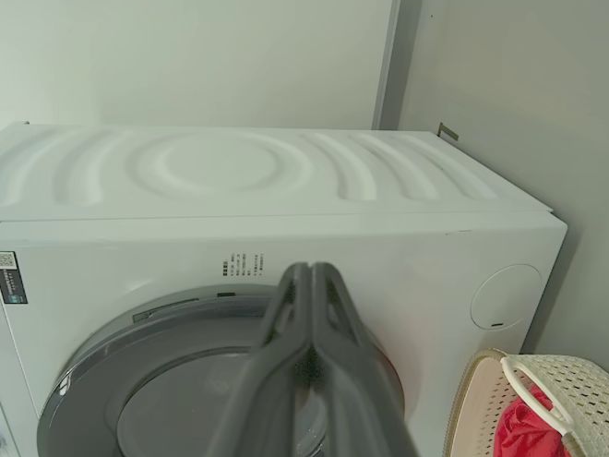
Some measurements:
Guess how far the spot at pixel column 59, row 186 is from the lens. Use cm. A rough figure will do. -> 52 cm.
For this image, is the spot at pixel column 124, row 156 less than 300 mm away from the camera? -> No.
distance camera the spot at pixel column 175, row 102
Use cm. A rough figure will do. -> Around 100 cm.
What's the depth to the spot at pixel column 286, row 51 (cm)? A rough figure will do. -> It's roughly 101 cm from the lens.
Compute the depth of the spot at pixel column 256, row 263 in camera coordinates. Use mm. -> About 443 mm.
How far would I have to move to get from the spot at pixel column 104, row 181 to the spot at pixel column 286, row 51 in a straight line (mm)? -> 602 mm or so.
